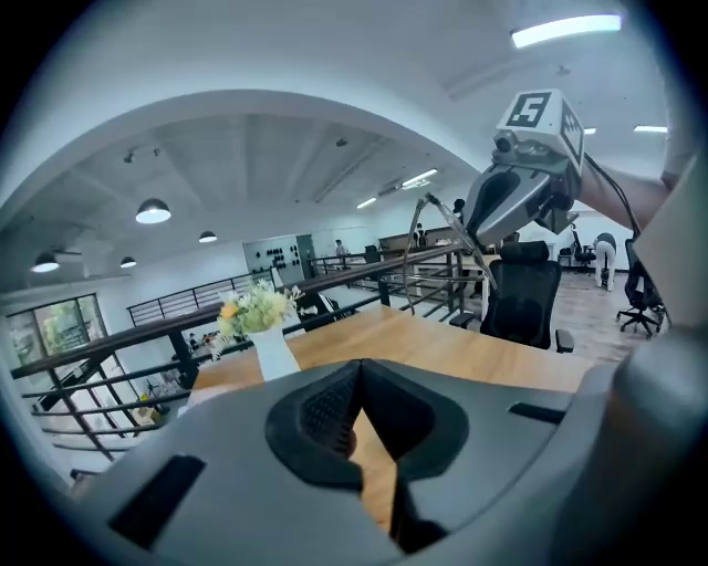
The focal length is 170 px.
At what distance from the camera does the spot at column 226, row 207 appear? 15.6 ft
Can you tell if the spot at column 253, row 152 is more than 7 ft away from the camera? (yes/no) yes
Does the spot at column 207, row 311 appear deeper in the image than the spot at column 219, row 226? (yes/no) no
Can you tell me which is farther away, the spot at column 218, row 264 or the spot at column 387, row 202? the spot at column 387, row 202
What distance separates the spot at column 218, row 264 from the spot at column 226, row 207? 6.8 ft
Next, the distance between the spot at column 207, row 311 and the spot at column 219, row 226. 19.9 ft
